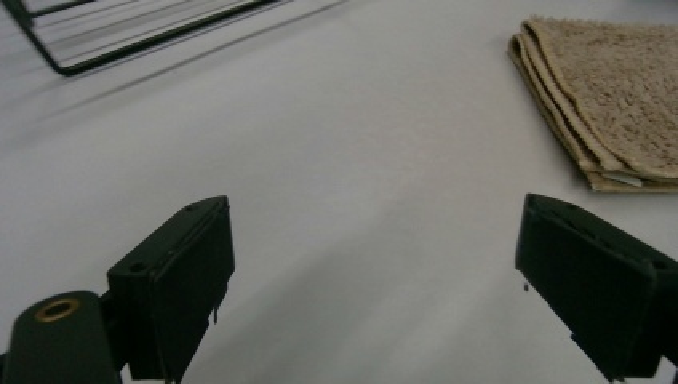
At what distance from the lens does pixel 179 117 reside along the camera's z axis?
17.9cm

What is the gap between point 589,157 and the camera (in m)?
0.174

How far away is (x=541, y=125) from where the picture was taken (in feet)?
0.662

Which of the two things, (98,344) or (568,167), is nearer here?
(98,344)

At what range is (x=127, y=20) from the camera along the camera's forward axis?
0.218 meters

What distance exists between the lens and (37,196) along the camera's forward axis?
0.484ft

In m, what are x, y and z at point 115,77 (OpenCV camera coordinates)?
(-0.124, -0.063, 0.190)

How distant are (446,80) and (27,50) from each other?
9.58 inches

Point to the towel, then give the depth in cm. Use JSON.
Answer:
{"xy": [608, 96], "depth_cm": 19.6}

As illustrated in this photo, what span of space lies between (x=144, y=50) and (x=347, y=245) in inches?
6.68

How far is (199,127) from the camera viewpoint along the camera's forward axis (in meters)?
0.177

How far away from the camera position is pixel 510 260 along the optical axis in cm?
15.2

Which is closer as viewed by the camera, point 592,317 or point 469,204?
point 592,317

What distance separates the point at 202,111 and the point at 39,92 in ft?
0.277

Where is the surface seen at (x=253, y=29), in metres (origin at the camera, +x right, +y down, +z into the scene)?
(-0.056, -0.106, 0.226)

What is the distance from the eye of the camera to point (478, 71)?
0.737ft

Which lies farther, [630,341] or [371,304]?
[371,304]

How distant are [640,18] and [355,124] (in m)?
0.279
